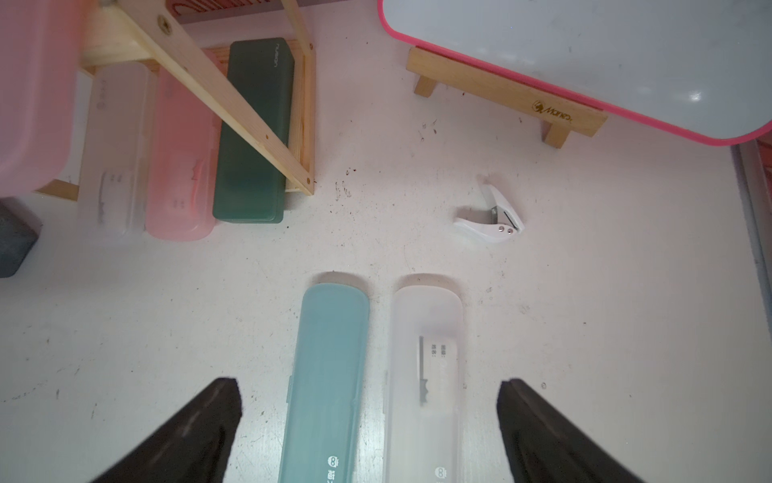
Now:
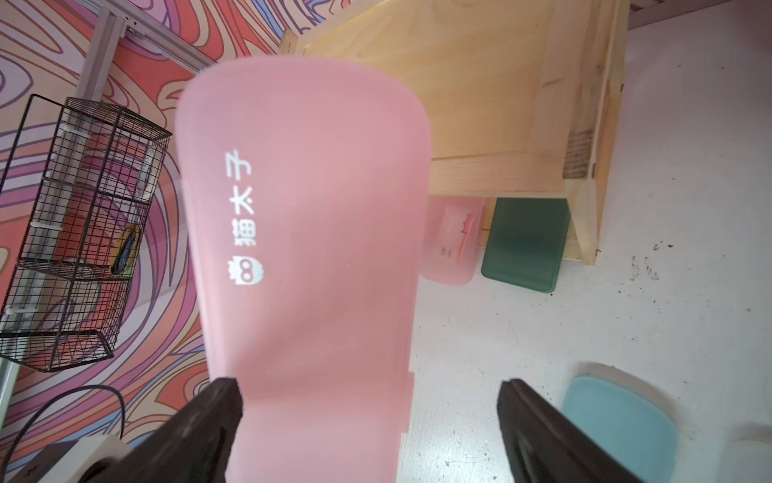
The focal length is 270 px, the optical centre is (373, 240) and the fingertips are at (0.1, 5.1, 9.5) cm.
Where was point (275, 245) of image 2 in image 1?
out of view
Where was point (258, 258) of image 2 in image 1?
out of view
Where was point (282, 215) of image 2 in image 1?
out of view
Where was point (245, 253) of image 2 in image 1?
out of view
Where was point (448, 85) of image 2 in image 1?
out of view
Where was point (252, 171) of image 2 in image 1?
out of view
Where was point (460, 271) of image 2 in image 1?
[198, 223]
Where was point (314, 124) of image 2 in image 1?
out of view
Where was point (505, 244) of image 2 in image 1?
[232, 183]
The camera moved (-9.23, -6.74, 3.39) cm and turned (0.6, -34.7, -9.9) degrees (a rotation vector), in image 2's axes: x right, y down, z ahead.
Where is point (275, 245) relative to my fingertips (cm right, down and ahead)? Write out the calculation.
In image 1: out of view, so can't triangulate
Estimated depth ≈ 9.2 cm
Right of the camera = (x - centre x) · depth / focal length = (275 - 373) · 9.2 / 270 = -3.3 cm
Down from the camera = (y - centre y) · depth / focal length = (245 - 240) · 9.2 / 270 = 0.2 cm
From the fingertips = (right, down, depth) - fingertips = (-3.3, 0.2, 9.2) - (0.1, 5.1, 9.5) = (-3.4, -4.9, -0.3) cm
Is that point where the fingertips would close? no
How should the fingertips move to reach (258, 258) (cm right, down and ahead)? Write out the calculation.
In image 1: out of view, so can't triangulate
Estimated depth ≈ 9.3 cm
Right of the camera = (x - centre x) · depth / focal length = (258 - 373) · 9.3 / 270 = -4.0 cm
Down from the camera = (y - centre y) · depth / focal length = (258 - 240) · 9.3 / 270 = 0.6 cm
From the fingertips = (right, down, depth) - fingertips = (-4.0, 0.6, 9.3) - (0.1, 5.1, 9.5) = (-4.1, -4.5, -0.2) cm
Is that point where the fingertips would close? no
